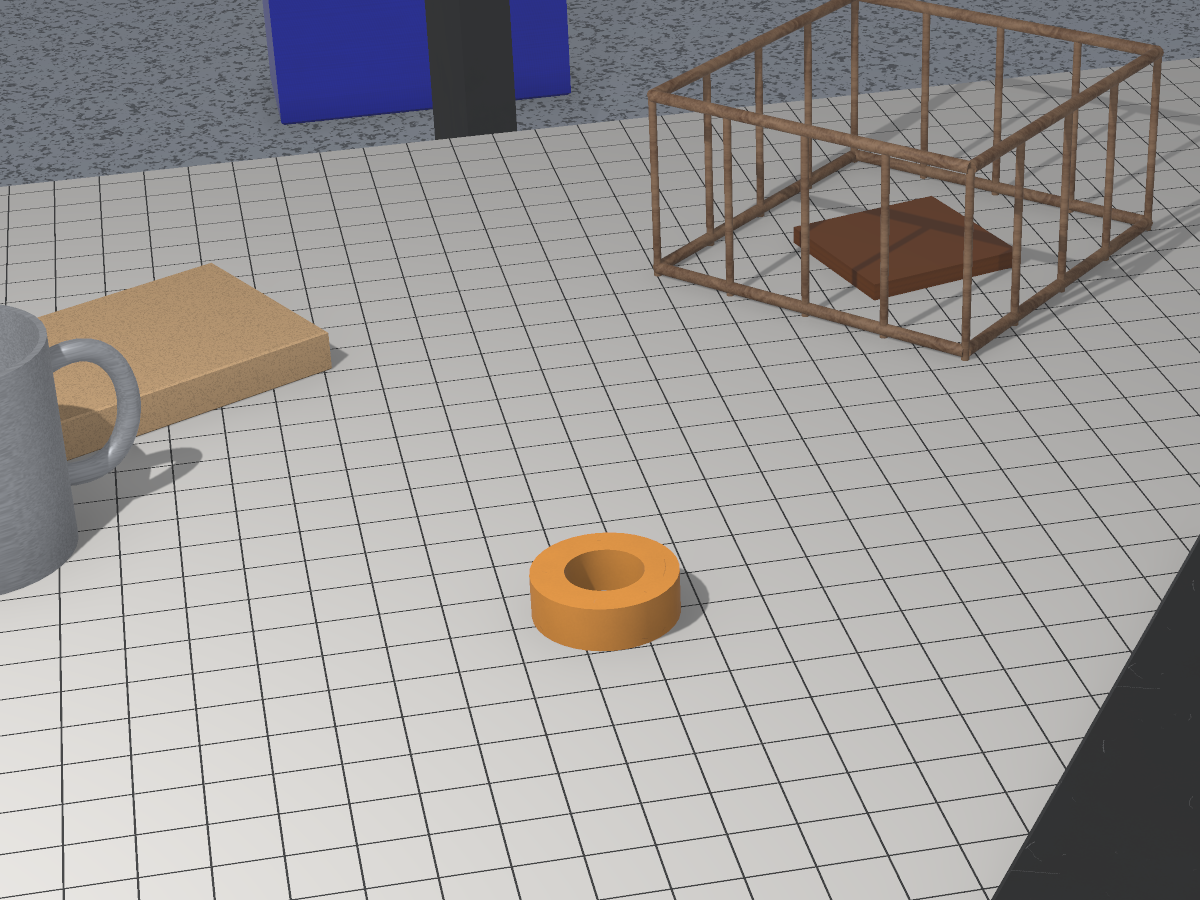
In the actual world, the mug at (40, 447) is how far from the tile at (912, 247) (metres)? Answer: Somewhere around 0.478 m.
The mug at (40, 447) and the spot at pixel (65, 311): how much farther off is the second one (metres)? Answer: Approximately 0.207 m.
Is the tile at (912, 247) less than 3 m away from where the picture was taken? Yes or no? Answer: Yes
